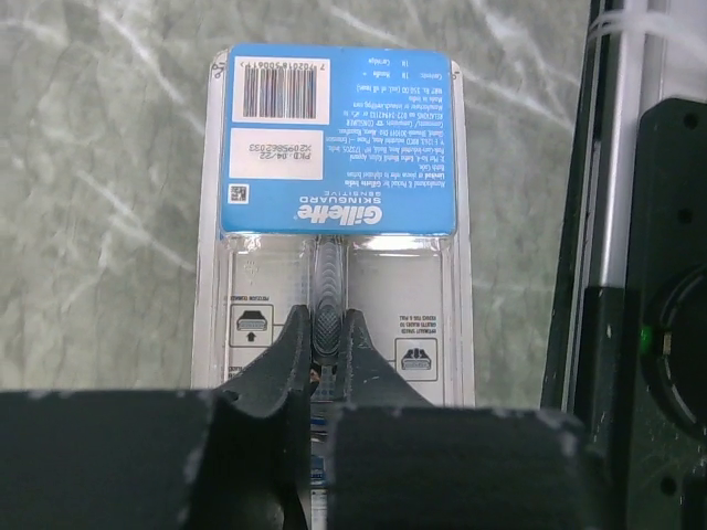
As the crow flies, the point at 132,368 to the pack at 337,167 is 10 cm.
Along the camera's viewing axis, the pack at 337,167 is 15 cm out.
The image puts the point at 618,175 at a depth of 18 cm.
